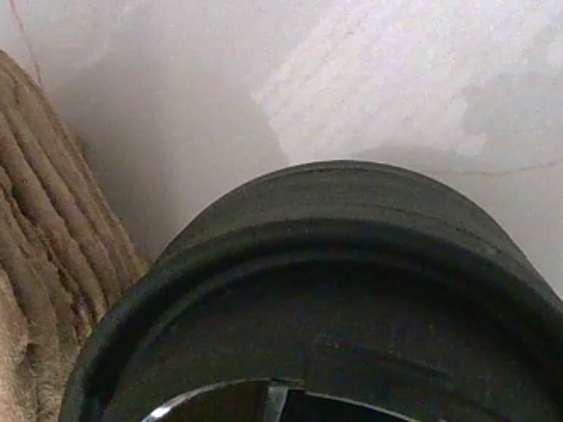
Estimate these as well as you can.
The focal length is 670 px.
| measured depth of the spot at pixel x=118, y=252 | 15.0 cm |
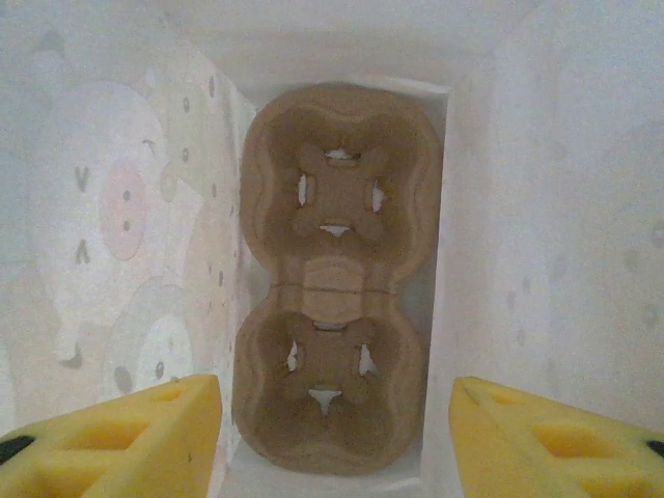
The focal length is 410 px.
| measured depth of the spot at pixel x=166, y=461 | 6.6 cm |
